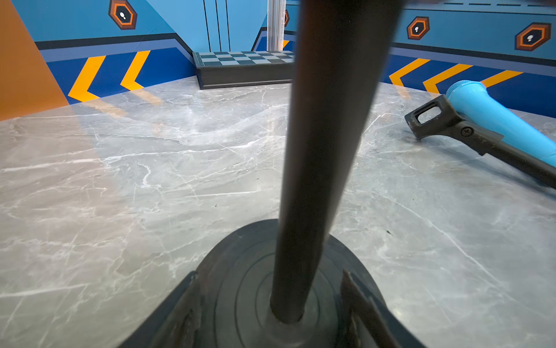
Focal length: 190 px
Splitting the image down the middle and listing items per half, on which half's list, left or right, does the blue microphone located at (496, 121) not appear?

left

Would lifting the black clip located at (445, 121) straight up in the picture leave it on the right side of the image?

yes

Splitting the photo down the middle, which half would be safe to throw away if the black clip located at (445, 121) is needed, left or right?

left

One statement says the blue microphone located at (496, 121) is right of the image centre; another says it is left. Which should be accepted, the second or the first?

the first

